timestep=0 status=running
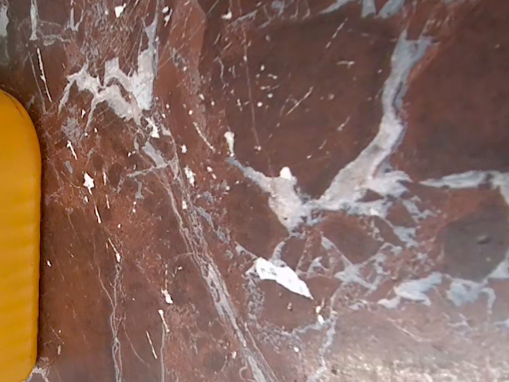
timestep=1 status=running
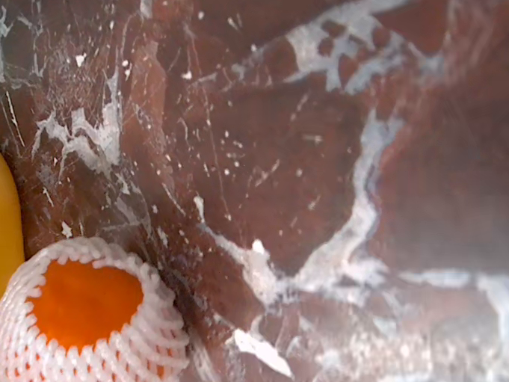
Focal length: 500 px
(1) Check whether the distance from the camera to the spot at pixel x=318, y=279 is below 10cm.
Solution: no
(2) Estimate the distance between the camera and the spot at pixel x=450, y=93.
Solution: The camera is 14.8cm from the spot at pixel x=450, y=93.
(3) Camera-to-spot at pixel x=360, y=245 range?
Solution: It's about 17.2cm away.
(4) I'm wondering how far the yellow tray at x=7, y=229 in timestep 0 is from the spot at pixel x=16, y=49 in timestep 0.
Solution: Looks like 11.3cm.
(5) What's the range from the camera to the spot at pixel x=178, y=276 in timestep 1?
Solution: About 22.7cm.
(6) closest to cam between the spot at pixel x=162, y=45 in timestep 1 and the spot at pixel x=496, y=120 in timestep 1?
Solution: Looks like the spot at pixel x=496, y=120 in timestep 1.
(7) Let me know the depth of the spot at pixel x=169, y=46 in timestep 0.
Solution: I'd estimate 23.9cm.
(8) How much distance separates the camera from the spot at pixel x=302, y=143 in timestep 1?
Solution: Approximately 17.5cm.
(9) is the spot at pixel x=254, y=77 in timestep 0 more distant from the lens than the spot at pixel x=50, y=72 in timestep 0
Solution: no
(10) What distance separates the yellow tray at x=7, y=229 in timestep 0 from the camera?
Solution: It's 29.6cm away.
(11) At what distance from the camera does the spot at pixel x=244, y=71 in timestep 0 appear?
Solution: The depth is 22.0cm.
